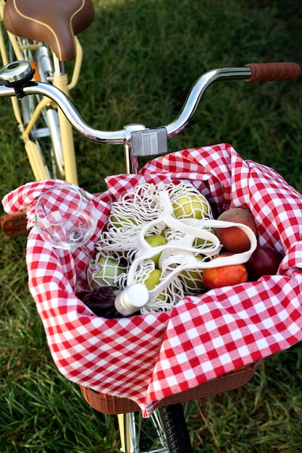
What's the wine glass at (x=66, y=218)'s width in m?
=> about 0.10 m
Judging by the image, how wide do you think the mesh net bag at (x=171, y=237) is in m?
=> about 0.27 m
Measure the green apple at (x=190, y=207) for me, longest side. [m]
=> about 0.06 m
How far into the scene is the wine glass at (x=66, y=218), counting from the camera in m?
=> about 1.17 m
